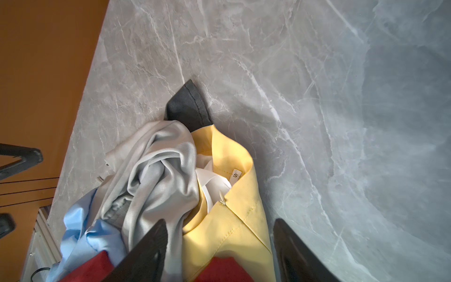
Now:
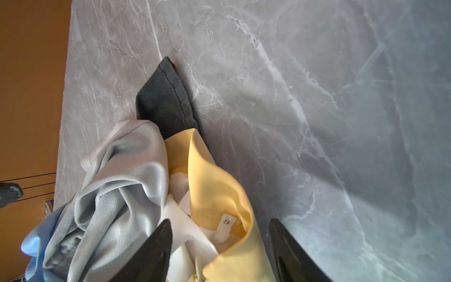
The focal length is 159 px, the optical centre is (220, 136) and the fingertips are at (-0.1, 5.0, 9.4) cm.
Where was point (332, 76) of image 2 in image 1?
[291, 95]
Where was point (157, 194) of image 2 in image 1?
[188, 165]
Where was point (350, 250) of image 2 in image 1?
[305, 190]
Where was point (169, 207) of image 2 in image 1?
[197, 170]
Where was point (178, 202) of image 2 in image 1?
[203, 168]
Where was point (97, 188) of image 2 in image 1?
[148, 159]
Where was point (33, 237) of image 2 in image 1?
[76, 208]
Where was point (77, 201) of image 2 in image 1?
[134, 167]
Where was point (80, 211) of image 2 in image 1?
[133, 176]
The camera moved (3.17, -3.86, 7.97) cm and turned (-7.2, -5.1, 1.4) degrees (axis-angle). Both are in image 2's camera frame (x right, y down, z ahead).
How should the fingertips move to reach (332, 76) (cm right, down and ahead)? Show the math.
Same point in image 1: (291, 95)
Lens distortion: small
Without the rotation = (291, 95) rotated by (7.2, 5.1, -1.4) degrees = (311, 68)
Disparity in x = 311 − 332 = -21 px
Pixels from centre = 311 − 220 = 91 px
Depth = (focal length × move right − pixels from centre × move ahead) ÷ disparity = (159 × 3.17 − 91 × 7.97) ÷ (-21) = (504.03 − 725.27) ÷ (-21) = -221.24 ÷ (-21) = 10.5 cm
Right of the camera ≈ 7.4 cm
Down from the camera ≈ -3.7 cm
Offset = (right, down, depth) − fingertips = (7.4, -3.7, 10.5) − (-0.1, 5.0, 9.4) = (7.5, -8.7, 1.1) cm
Between the fingers? no
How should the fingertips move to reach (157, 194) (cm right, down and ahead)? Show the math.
Same point in image 1: (188, 165)
Lens distortion: small
Without the rotation = (188, 165) rotated by (7.2, 5.1, -1.4) degrees = (203, 145)
Disparity in y = 145 − 194 = -49 px
Pixels from centre = 145 − 136 = 9 px
Depth = (focal length × move down − pixels from centre × move ahead) ÷ disparity = (159 × (-3.86) − 9 × 7.97) ÷ (-49) = (-613.74 − 71.73) ÷ (-49) = -685.47 ÷ (-49) = 14.0 cm
Right of the camera ≈ -5.5 cm
Down from the camera ≈ 4.8 cm
Offset = (right, down, depth) − fingertips = (-5.5, 4.8, 14.0) − (-0.1, 5.0, 9.4) = (-5.4, -0.2, 4.6) cm
Between the fingers? no
